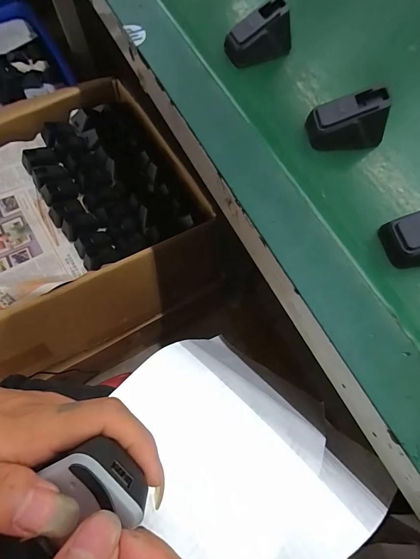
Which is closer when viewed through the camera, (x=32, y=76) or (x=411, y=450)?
(x=411, y=450)

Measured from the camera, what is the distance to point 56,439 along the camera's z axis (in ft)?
0.44

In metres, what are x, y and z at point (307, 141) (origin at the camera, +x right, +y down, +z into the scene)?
(0.098, -0.140, 0.329)

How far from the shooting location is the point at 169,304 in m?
0.76

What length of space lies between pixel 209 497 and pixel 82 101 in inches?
30.27

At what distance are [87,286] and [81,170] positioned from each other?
25.4 centimetres

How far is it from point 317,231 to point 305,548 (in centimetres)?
24.1

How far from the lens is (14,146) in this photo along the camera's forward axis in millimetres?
667

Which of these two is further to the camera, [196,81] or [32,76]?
[32,76]

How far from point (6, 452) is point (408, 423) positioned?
0.25 metres

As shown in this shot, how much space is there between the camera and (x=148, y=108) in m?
0.72

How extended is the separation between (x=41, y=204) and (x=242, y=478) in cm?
63.3

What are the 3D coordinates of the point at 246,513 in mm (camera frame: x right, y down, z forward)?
(28, 181, 237)

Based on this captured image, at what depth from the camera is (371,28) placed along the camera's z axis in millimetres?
734

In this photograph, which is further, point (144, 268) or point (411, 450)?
point (144, 268)

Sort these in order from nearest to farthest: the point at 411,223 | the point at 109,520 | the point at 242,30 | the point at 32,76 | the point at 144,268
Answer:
the point at 109,520
the point at 411,223
the point at 242,30
the point at 144,268
the point at 32,76

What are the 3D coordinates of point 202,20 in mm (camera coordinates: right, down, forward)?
(-31, -869, 1086)

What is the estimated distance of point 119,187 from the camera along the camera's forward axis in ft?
2.25

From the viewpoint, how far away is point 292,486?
0.24 meters

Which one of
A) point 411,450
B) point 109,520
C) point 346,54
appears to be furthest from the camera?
point 346,54

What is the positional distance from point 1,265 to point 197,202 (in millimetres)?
413

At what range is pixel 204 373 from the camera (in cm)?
29.7

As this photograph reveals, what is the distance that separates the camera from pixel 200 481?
0.823 feet
